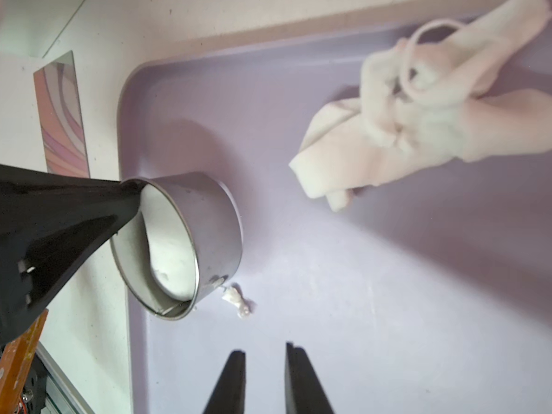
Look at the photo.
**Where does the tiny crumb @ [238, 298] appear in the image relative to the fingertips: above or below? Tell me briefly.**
In the image, the tiny crumb @ [238, 298] is above the fingertips.

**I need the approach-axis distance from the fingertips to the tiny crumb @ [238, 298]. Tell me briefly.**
About 7.0 cm.

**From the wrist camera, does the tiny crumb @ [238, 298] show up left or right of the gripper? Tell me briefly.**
Left for the tiny crumb @ [238, 298].

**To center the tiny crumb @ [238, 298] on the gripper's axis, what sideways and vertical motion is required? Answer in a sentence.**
Go 2.0 cm to the left and 4.3 cm down.

